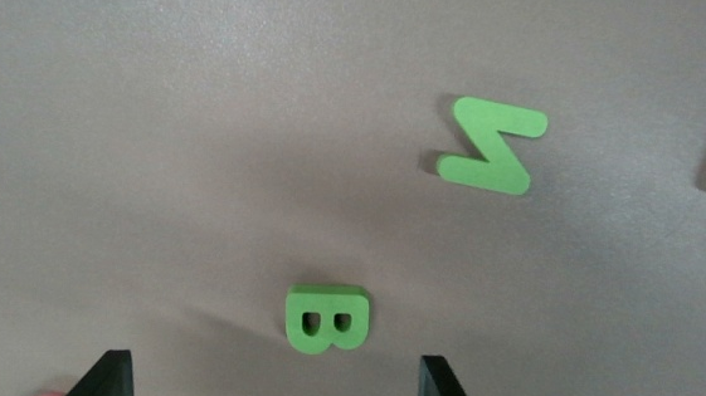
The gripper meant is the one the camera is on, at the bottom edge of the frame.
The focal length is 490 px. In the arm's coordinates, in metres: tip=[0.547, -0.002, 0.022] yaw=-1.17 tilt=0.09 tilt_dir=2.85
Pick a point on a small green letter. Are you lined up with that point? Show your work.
Small green letter: pixel (326, 314)
Going straight down, the gripper lands at: (285, 338)
Error right in the image ≈ 0.017 m
Error up in the image ≈ 0.014 m
Image right, in the arm's axes = (cos(yaw), sin(yaw)) = (cos(-1.17), sin(-1.17)) = (0.390, -0.921)
Image up, in the arm's axes = (-sin(yaw), cos(yaw)) = (0.921, 0.390)
Move = error right × image right + error up × image up = 0.017 × (0.390, -0.921) + 0.014 × (0.921, 0.390) = (0.020, -0.010) m
Goal = tip + move = (0.547, -0.002) + (0.020, -0.010) = (0.567, -0.012) m
Length of the move = √(0.020² + (-0.010)²) = 0.022 m
Lined up (within 0.02 m)? 0.022 ≥ 0.02, so no
